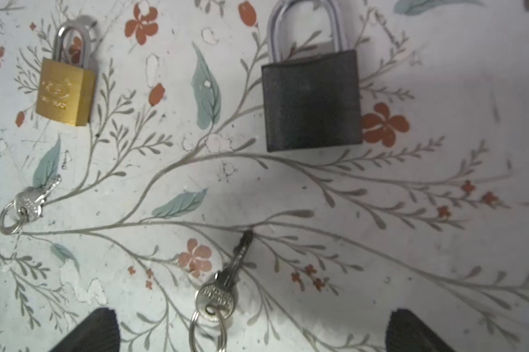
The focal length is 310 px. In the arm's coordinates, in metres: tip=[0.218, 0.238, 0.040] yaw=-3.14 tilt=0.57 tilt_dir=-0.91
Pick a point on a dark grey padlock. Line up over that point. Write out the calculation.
Dark grey padlock: pixel (312, 100)
Spot straight below the gripper: (276, 288)
Error right in the picture ≈ 0.016 m
Error up in the picture ≈ 0.065 m
Picture right, in the arm's axes = (cos(yaw), sin(yaw)) = (cos(-3.14), sin(-3.14)) = (-1.000, -0.002)
Picture up, in the arm's axes = (-sin(yaw), cos(yaw)) = (0.002, -1.000)
Move = error right * picture right + error up * picture up = 0.016 * (-1.000, -0.002) + 0.065 * (0.002, -1.000) = (-0.016, -0.065) m
New position = tip + move = (0.218, 0.238) + (-0.016, -0.065) = (0.202, 0.173) m
Distance to move = sqrt((-0.016)^2 + (-0.065)^2) = 0.067 m
Lined up before moving (within 0.02 m)? 0.067 >= 0.02, so no
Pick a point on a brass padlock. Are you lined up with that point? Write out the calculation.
Brass padlock: pixel (66, 93)
Spot straight below the gripper: (276, 288)
Error right in the picture ≈ -0.091 m
Error up in the picture ≈ 0.073 m
Picture right, in the arm's axes = (cos(yaw), sin(yaw)) = (cos(-3.14), sin(-3.14)) = (-1.000, -0.002)
Picture up, in the arm's axes = (-sin(yaw), cos(yaw)) = (0.002, -1.000)
Move = error right * picture right + error up * picture up = -0.091 * (-1.000, -0.002) + 0.073 * (0.002, -1.000) = (0.091, -0.073) m
New position = tip + move = (0.218, 0.238) + (0.091, -0.073) = (0.309, 0.165) m
Distance to move = sqrt(0.091^2 + (-0.073)^2) = 0.117 m
Lined up (within 0.02 m)? 0.117 >= 0.02, so no
